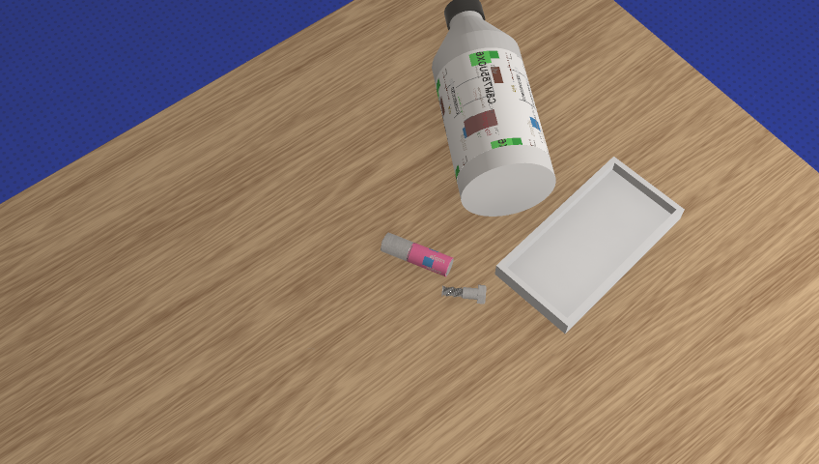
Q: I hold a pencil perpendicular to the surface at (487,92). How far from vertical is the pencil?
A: 8 deg
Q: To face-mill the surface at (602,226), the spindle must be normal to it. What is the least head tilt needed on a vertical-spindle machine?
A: 0 deg
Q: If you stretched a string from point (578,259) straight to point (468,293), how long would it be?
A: 8.3 centimetres
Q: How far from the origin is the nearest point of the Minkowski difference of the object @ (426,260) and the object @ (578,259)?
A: 3.0 centimetres
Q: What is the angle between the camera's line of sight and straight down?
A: 30 deg
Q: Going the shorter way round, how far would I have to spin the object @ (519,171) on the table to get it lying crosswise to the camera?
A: 81 deg
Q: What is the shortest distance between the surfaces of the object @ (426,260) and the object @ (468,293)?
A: 0.8 centimetres
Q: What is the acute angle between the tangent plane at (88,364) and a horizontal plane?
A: 0 deg
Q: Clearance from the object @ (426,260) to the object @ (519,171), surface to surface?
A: 3.7 centimetres
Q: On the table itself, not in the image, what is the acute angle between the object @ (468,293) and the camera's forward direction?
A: 85 deg
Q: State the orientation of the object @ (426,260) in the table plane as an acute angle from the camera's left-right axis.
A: 24 deg
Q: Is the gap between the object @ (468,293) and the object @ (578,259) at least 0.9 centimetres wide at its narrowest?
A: yes
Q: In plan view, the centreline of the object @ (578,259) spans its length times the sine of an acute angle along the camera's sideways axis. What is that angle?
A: 44 deg
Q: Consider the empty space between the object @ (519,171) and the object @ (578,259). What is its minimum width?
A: 1.1 centimetres
